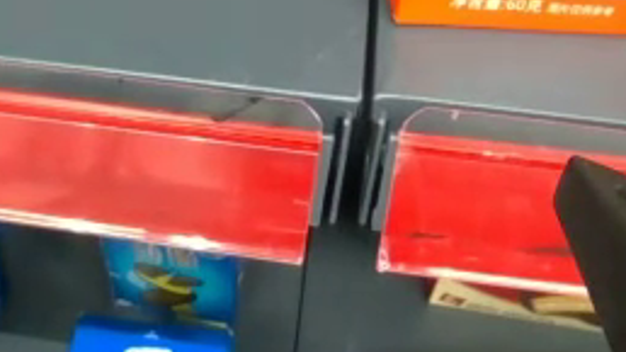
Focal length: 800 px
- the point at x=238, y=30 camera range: 9.1 inches
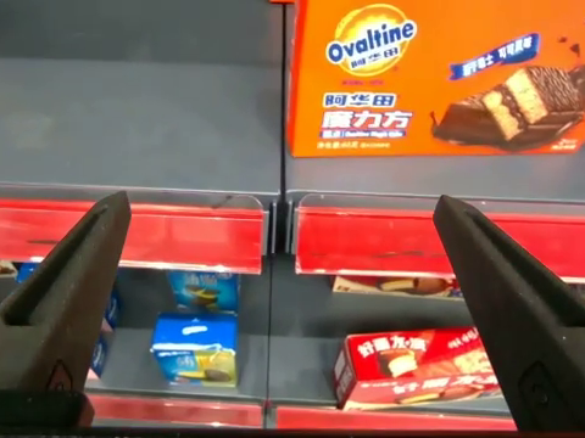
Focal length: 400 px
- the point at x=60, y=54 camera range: 12.3 inches
